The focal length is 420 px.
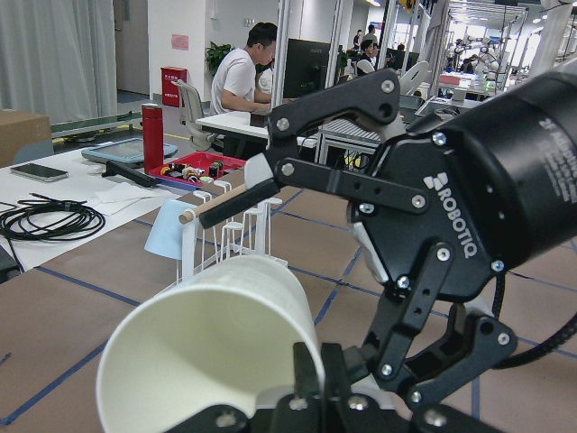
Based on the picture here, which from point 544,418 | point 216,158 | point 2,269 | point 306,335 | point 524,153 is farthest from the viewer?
point 216,158

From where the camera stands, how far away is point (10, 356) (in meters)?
0.52

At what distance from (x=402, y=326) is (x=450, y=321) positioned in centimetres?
3.4

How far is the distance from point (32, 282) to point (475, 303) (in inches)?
27.22

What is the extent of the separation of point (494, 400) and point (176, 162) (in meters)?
1.17

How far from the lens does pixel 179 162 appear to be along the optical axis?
143.3 cm

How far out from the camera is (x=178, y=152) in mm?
1642

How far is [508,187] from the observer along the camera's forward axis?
164mm

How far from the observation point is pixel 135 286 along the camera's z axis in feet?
2.26

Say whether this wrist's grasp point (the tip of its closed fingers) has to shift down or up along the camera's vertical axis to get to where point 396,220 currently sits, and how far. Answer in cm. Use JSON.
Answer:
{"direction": "up", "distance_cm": 5.6}

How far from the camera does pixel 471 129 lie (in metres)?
0.17

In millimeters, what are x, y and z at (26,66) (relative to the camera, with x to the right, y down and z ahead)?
(-2246, -1265, 3506)

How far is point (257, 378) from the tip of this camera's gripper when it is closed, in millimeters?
56

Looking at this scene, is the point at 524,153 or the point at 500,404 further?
the point at 500,404

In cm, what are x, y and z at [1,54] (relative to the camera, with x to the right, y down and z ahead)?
(-232.0, -128.7, 330.1)

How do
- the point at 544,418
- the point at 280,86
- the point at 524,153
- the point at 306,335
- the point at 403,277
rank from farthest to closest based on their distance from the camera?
the point at 280,86
the point at 544,418
the point at 403,277
the point at 524,153
the point at 306,335

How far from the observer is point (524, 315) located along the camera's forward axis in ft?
2.44

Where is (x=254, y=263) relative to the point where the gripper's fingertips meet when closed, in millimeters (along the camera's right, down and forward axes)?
(-29, -36, 33)

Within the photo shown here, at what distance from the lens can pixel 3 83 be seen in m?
3.37

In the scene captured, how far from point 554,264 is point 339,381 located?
39.54 inches

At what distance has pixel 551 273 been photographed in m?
0.90

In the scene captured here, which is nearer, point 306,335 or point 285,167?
point 306,335

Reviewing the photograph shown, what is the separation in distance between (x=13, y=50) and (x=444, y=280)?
13.751ft

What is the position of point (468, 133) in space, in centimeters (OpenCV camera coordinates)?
(7.3, -3.4, 17.3)

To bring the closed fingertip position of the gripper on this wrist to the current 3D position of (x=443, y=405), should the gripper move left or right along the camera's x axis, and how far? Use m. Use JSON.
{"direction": "right", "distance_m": 0.028}

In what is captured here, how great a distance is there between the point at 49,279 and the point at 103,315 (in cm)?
14.1
